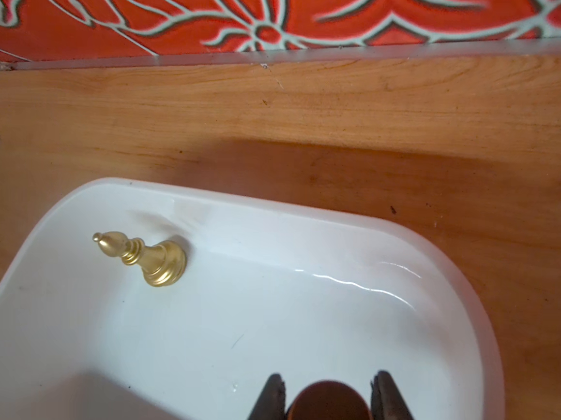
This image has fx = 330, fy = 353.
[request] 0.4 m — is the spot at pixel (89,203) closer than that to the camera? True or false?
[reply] True.
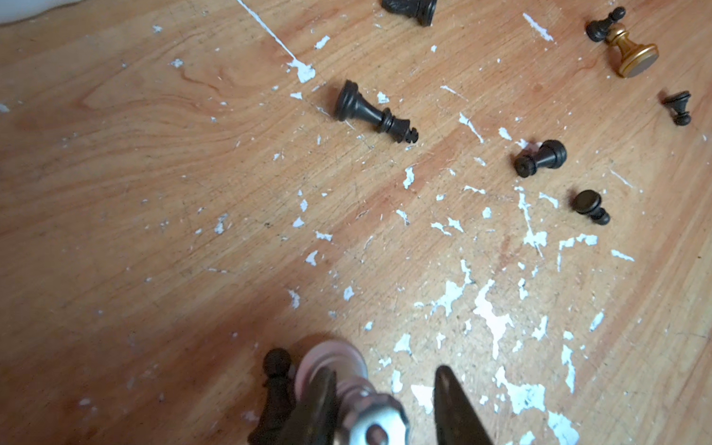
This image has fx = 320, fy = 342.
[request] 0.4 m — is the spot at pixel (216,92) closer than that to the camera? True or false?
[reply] True.
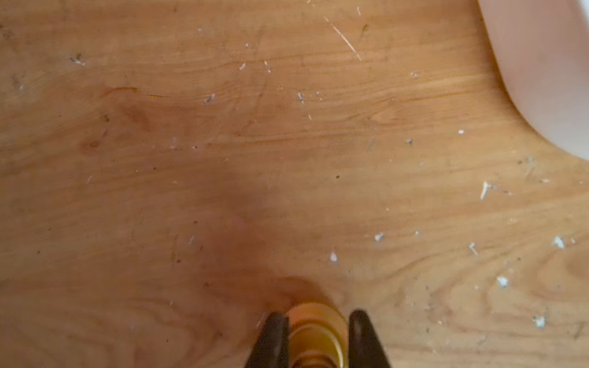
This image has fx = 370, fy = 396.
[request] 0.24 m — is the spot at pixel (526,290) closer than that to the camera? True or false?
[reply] True.
